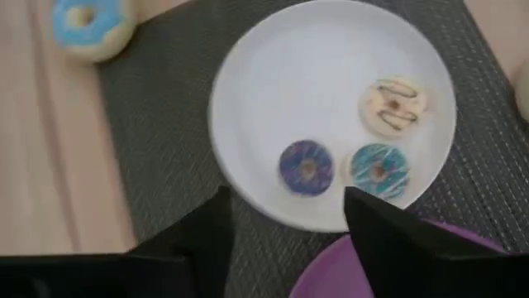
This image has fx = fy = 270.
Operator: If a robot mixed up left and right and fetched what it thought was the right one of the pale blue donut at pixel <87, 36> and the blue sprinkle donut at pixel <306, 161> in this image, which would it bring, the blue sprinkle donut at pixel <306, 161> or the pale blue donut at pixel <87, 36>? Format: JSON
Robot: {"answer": "the pale blue donut"}
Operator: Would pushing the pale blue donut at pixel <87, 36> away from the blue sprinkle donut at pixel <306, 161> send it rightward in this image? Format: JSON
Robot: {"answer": "no"}
